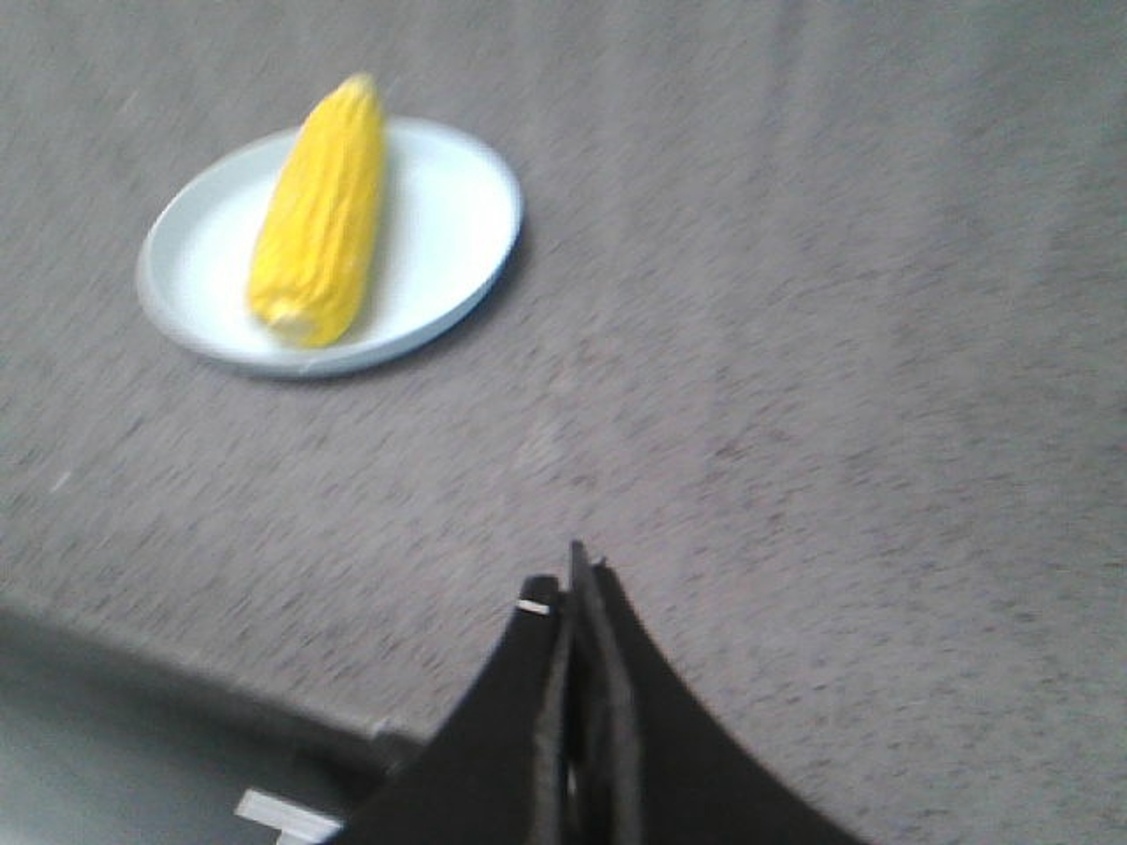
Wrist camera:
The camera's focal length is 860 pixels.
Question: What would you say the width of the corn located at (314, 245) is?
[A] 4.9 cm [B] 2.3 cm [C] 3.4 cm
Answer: [A] 4.9 cm

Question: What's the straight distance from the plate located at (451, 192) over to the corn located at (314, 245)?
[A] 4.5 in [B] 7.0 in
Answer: [A] 4.5 in

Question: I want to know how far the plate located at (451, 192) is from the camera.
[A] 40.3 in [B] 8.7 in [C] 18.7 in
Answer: [C] 18.7 in

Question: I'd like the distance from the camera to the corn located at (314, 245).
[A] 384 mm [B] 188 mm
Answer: [A] 384 mm

